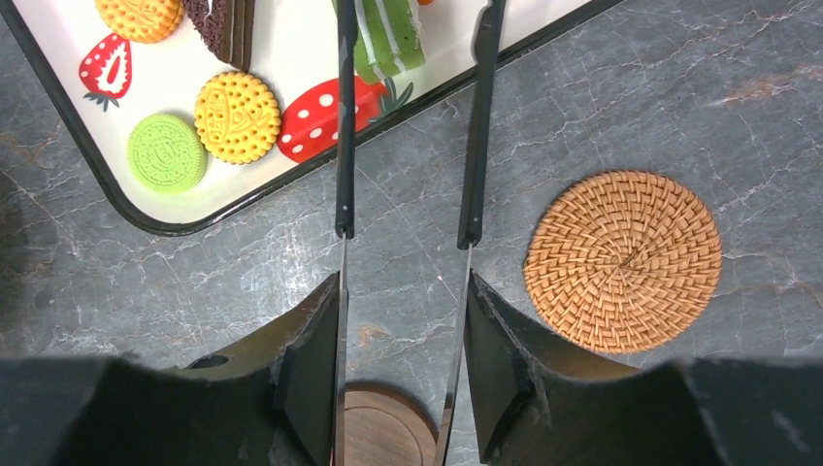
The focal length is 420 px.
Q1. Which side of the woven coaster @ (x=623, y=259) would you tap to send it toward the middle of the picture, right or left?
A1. Right.

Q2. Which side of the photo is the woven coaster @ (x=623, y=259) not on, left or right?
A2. Left.

